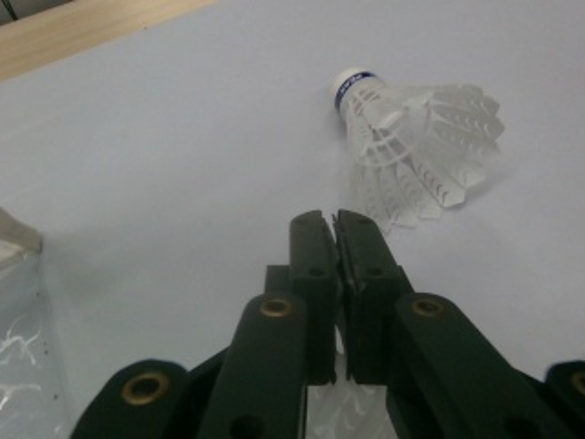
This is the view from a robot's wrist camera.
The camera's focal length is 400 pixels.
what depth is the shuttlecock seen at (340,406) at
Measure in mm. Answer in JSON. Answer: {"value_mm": 93}
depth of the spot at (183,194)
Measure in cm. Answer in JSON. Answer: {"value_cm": 18.6}
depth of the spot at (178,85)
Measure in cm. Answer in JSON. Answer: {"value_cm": 22.5}
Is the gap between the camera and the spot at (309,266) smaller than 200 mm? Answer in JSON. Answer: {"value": true}
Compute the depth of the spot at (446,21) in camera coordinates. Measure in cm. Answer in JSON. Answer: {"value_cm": 24.2}
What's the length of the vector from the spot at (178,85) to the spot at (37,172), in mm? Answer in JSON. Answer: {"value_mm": 87}
